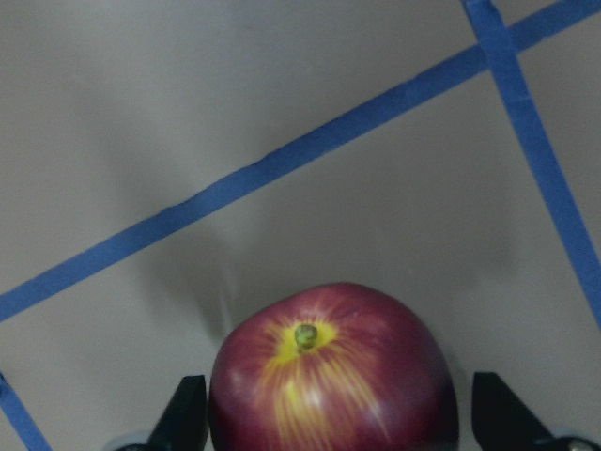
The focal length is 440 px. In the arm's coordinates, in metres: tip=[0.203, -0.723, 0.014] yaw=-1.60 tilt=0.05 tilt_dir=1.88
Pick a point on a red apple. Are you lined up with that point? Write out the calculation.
Red apple: at (334, 368)
Where the gripper would land: (336, 383)
Offset right in the picture ≈ -0.001 m
Offset up in the picture ≈ 0.017 m
Picture right, in the arm's axes = (cos(yaw), sin(yaw)) = (cos(-1.60), sin(-1.60)) = (-0.029, -1.000)
Picture up, in the arm's axes = (-sin(yaw), cos(yaw)) = (1.000, -0.029)
Move = offset right × picture right + offset up × picture up = -0.001 × (-0.029, -1.000) + 0.017 × (1.000, -0.029) = (0.017, 0.001) m
New position = tip + move = (0.203, -0.723) + (0.017, 0.001) = (0.220, -0.722) m
Distance to move = √(0.017² + 0.001²) = 0.017 m
Lined up (within 0.02 m)? 0.017 < 0.02, so yes
